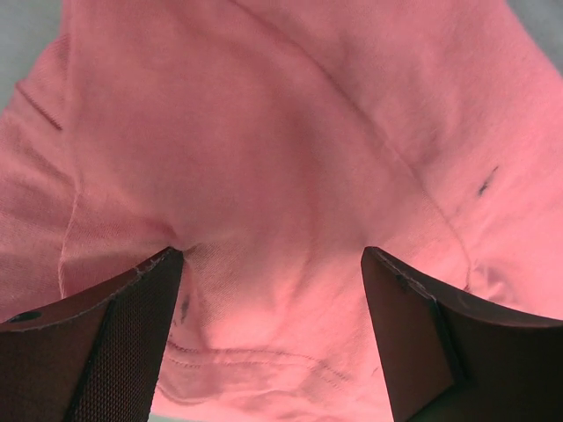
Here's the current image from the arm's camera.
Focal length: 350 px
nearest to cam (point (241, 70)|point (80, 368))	Point (80, 368)
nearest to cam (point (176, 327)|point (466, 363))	Point (466, 363)
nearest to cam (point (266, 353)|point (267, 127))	Point (267, 127)
